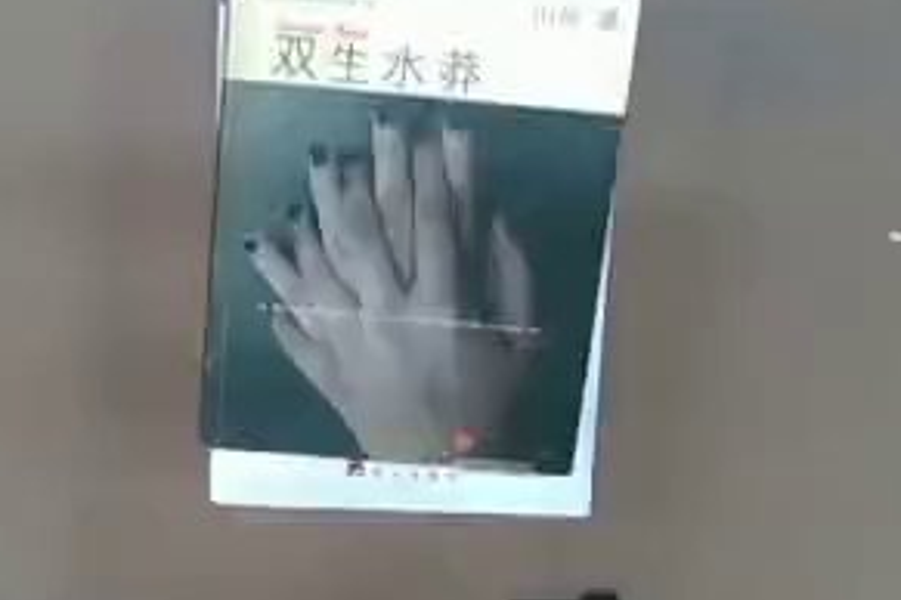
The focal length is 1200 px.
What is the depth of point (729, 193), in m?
0.558
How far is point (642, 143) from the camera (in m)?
0.552
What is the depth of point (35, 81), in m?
0.542
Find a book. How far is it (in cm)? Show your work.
Location: (419, 119)
Opposite edges: (215, 229), (611, 245)
Apparent span = √((611 − 215)² + (245 − 229)²) = 396 px
Real span ≈ 16.6 cm
Depth = focal length × real span / apparent span = 1200 × 16.6 / 396 = 50.3 cm
